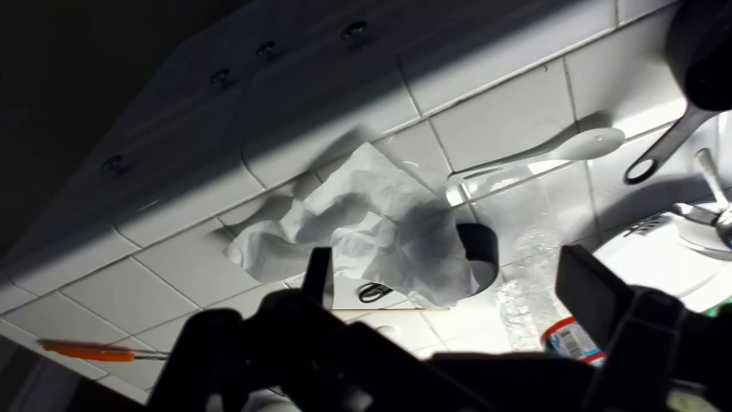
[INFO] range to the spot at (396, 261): 17.2 inches
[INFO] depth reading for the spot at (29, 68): 46.5 inches
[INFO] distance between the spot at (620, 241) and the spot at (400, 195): 8.9 inches
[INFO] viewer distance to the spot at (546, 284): 17.2 inches
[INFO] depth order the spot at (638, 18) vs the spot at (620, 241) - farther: The spot at (620, 241)
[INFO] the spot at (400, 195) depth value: 15.7 inches
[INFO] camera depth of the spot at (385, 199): 15.8 inches
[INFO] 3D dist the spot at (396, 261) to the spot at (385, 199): 2.9 inches
